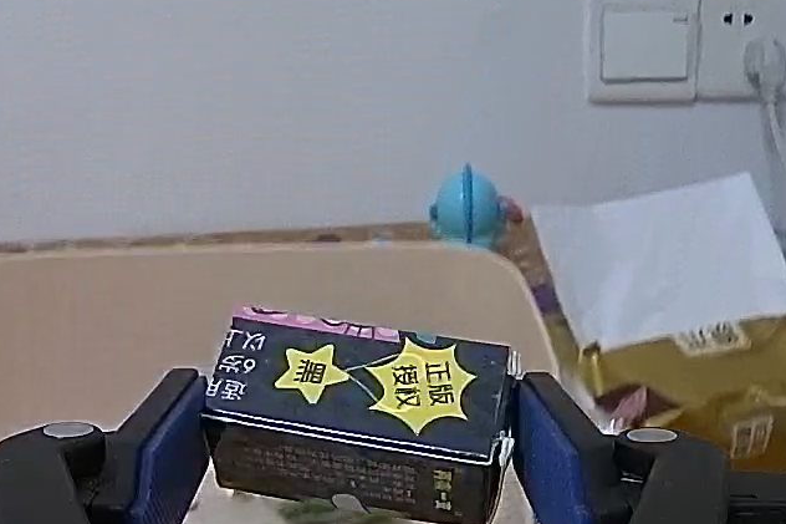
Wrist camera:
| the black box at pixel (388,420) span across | 2.5 cm |
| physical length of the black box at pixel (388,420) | 4.2 cm |
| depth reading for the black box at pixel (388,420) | 12.3 cm |
